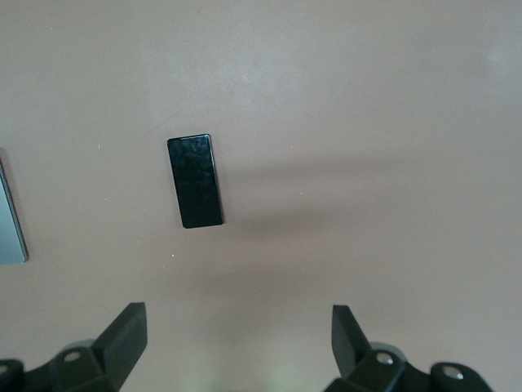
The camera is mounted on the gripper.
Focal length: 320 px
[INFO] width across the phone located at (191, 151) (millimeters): 73
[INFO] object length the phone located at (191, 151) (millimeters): 156
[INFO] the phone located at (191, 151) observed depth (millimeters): 524
